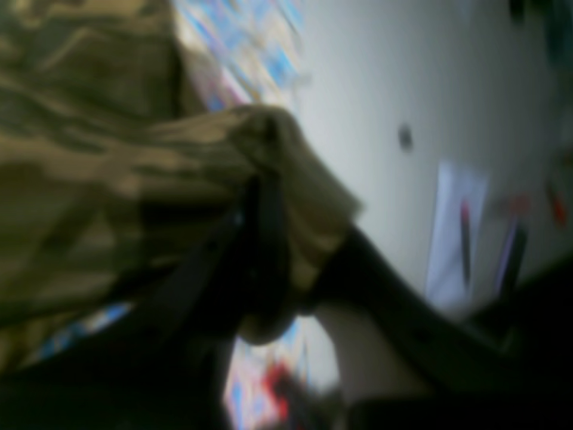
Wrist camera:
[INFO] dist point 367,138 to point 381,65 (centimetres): 8.8
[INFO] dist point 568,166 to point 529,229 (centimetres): 23.1
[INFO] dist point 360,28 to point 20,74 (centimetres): 31.8
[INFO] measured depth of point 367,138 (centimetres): 37.4
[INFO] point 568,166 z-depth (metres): 0.725
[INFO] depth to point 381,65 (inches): 15.0
